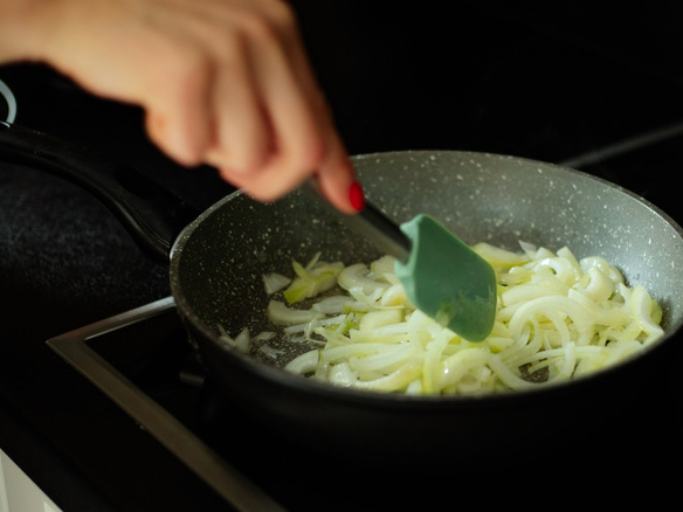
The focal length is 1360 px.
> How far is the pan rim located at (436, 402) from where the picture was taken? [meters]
I'd estimate 0.615 meters.
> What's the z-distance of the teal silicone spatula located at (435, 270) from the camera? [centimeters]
73.0 centimeters or so.
